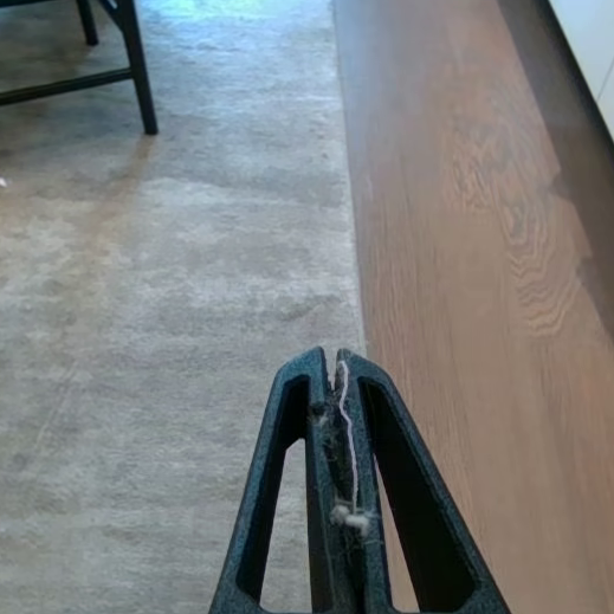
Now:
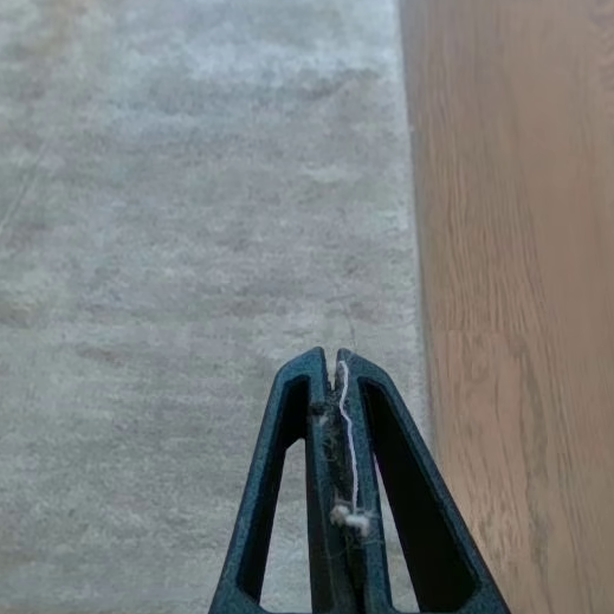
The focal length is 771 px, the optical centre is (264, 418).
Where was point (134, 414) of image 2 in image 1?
[149, 583]
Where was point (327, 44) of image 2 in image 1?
[299, 275]
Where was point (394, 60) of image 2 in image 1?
[353, 287]
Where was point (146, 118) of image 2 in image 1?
[156, 339]
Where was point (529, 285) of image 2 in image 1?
[464, 469]
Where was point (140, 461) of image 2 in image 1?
out of view
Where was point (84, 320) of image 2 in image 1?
[109, 505]
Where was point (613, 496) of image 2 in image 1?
out of view
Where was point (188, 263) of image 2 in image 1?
[191, 457]
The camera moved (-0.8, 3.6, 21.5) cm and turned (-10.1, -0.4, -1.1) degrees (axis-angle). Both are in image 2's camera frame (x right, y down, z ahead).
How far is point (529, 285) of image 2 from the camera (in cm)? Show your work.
In image 1: (464, 469)
Lens distortion: small
Without the rotation = (464, 469) rotated by (10.1, 0.4, 1.1) degrees = (471, 337)
Parallax in x = 471 - 529 = -58 px
Pixels from centre = 471 - 264 = 207 px
Depth = (focal length * move right - pixels from centre * move ahead) / parallax = (771 * (-0.8) - 207 * 21.5) / (-58) = (-616.8 - 4450.5) / (-58) = -5067.3 / (-58) = 87.4 cm
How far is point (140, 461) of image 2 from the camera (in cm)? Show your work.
In image 1: out of view, so can't triangulate
Estimated depth: about 75.0 cm
